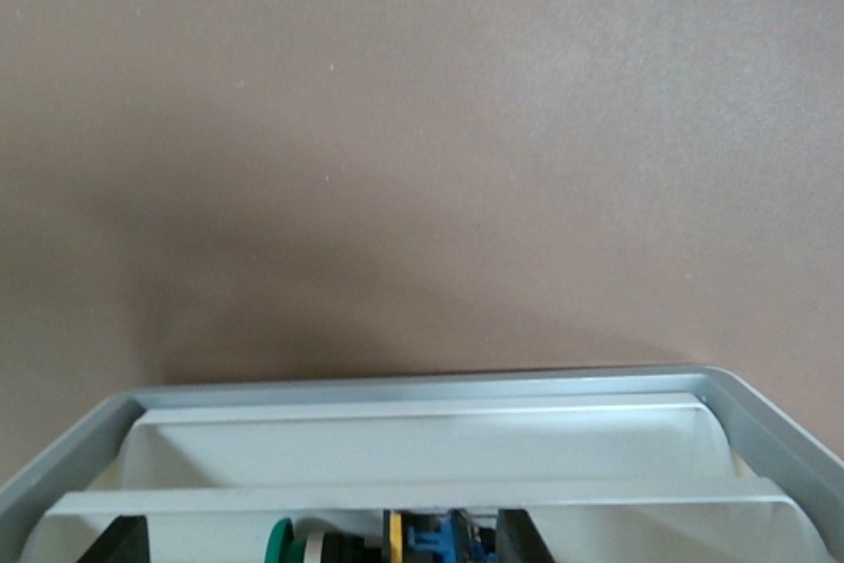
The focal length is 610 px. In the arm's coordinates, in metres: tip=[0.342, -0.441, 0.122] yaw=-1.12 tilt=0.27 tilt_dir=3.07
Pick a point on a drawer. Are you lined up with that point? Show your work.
Drawer: at (425, 494)
Spot straight below the gripper: (378, 346)
Error right in the image ≈ 0.026 m
Error up in the image ≈ -0.014 m
Image right, in the arm's axes = (cos(yaw), sin(yaw)) = (cos(-1.12), sin(-1.12)) = (0.436, -0.900)
Image up, in the arm's axes = (-sin(yaw), cos(yaw)) = (0.900, 0.436)
Move = error right × image right + error up × image up = 0.026 × (0.436, -0.900) + (-0.014) × (0.900, 0.436) = (-0.001, -0.030) m
New position = tip + move = (0.342, -0.441) + (-0.001, -0.030) = (0.341, -0.471) m
Distance to move = √((-0.001)² + (-0.030)²) = 0.030 m
Lined up (within 0.02 m)? 0.030 ≥ 0.02, so no
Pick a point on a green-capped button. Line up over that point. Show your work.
Green-capped button: at (368, 560)
Spot straight below the gripper: (378, 346)
Error right in the image ≈ 0.009 m
Error up in the image ≈ -0.024 m
Image right, in the arm's axes = (cos(yaw), sin(yaw)) = (cos(-1.12), sin(-1.12)) = (0.436, -0.900)
Image up, in the arm's axes = (-sin(yaw), cos(yaw)) = (0.900, 0.436)
Move = error right × image right + error up × image up = 0.009 × (0.436, -0.900) + (-0.024) × (0.900, 0.436) = (-0.018, -0.019) m
New position = tip + move = (0.342, -0.441) + (-0.018, -0.019) = (0.324, -0.460) m
Distance to move = √((-0.018)² + (-0.019)²) = 0.026 m
Lined up already (within 0.02 m)? 0.026 ≥ 0.02, so no
